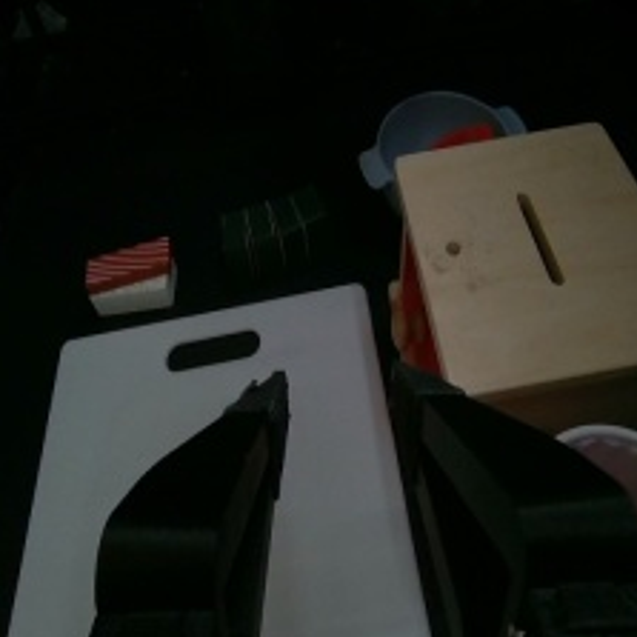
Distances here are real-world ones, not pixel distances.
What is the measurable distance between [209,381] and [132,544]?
27.4 centimetres

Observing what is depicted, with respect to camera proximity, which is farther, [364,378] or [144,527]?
[364,378]

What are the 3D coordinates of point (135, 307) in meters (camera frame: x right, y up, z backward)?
(-0.156, 0.007, -0.378)

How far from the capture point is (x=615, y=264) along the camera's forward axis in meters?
0.241

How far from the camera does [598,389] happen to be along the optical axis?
225mm

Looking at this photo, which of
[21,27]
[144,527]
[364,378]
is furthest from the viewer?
[21,27]

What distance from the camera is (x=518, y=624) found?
0.238 feet

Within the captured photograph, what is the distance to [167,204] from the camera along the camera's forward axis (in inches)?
17.50

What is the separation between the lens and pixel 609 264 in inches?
9.50

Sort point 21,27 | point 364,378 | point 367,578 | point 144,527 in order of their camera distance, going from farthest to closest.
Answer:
point 21,27 → point 364,378 → point 367,578 → point 144,527

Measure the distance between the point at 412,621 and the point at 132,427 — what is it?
21.7 centimetres

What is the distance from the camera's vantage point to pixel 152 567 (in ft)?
0.227

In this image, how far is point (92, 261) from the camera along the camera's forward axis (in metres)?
0.378

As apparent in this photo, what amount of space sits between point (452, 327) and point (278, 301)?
174mm

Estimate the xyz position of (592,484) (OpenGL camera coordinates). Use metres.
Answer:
(0.046, -0.021, -0.075)

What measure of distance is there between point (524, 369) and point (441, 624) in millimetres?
118

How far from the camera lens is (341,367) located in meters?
0.334

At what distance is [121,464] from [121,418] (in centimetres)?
2.9

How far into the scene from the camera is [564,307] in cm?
23.1

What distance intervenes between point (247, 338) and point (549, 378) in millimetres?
220

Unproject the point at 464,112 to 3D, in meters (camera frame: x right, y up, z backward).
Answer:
(0.135, 0.143, -0.417)
